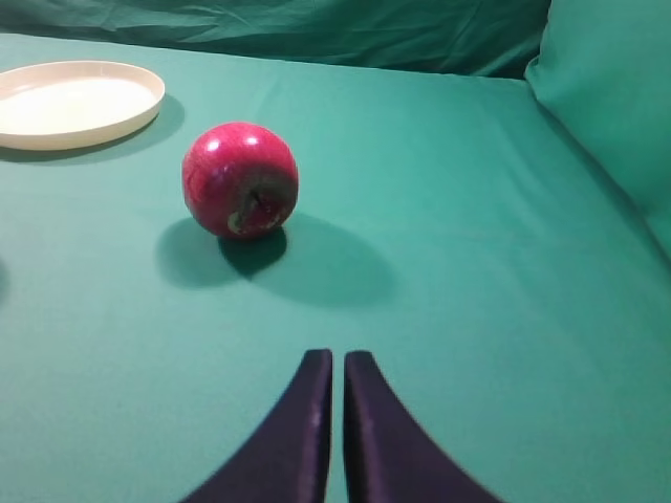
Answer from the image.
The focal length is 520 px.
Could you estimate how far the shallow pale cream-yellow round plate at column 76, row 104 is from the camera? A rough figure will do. Approx. 21 in
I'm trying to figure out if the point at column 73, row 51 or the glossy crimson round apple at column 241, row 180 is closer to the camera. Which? The glossy crimson round apple at column 241, row 180
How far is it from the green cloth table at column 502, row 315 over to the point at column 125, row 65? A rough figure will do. Approx. 19 in
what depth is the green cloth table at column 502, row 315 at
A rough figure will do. Approx. 13 in
